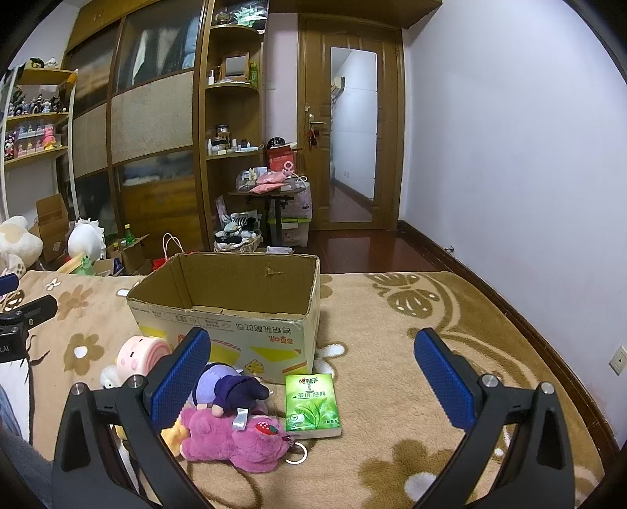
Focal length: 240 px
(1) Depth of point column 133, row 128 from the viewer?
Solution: 1.01 m
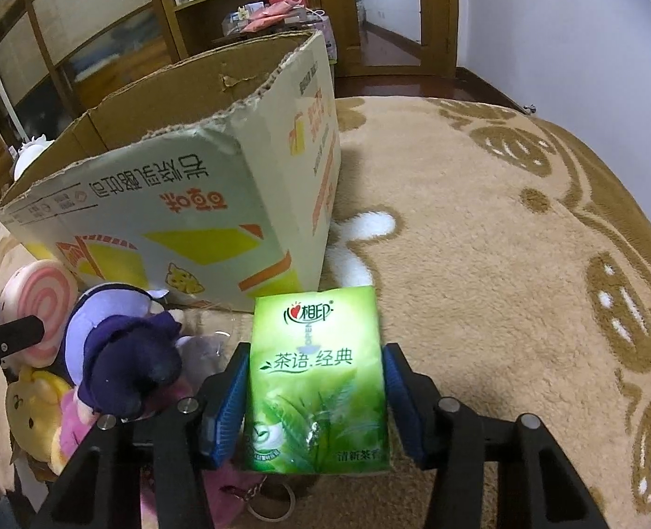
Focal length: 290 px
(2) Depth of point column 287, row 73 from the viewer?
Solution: 0.08 m
